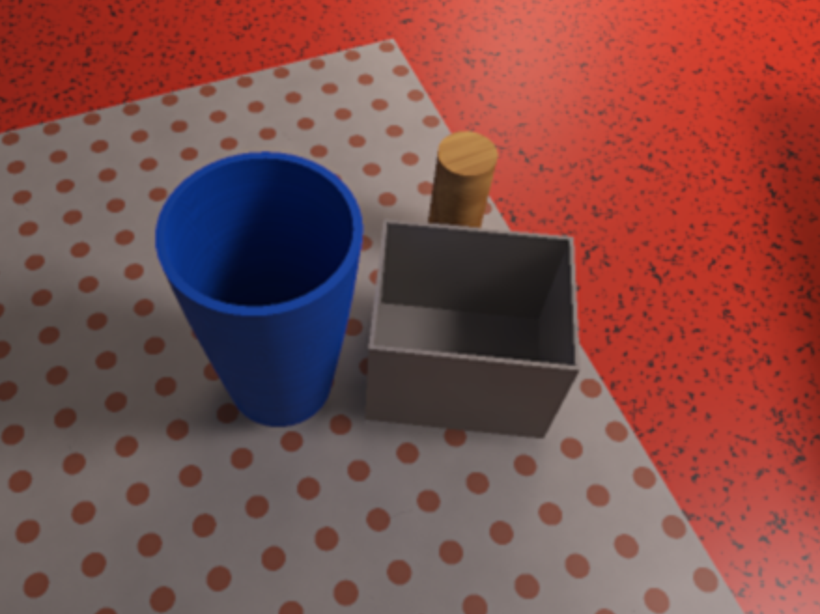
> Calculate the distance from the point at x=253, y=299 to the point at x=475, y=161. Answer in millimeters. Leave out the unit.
140
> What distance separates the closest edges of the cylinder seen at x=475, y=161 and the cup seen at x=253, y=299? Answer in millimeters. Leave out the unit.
84
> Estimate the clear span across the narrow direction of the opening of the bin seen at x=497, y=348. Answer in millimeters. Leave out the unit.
73
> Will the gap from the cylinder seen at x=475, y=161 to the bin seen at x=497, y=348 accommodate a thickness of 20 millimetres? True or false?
True.
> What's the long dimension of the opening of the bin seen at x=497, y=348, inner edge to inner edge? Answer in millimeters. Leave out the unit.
93
